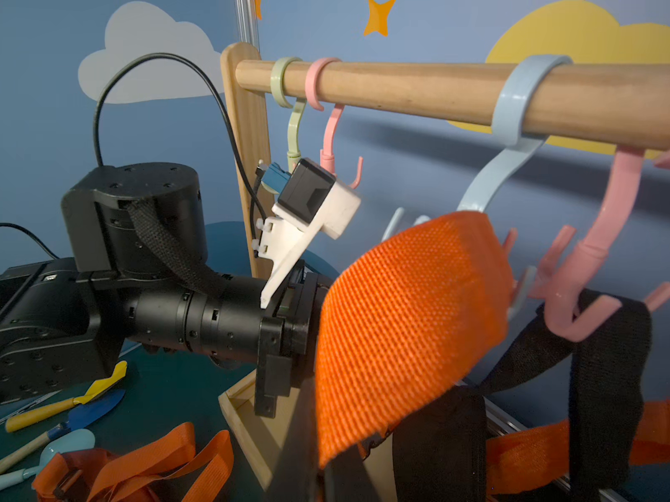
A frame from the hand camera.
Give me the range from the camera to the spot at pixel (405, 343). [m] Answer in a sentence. The range from the camera to the spot at pixel (405, 343) is 0.077 meters.
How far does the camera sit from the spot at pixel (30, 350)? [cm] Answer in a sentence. Seen from the camera, the spot at pixel (30, 350) lies at a depth of 14.9 centimeters.
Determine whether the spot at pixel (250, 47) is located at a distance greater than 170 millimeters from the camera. Yes
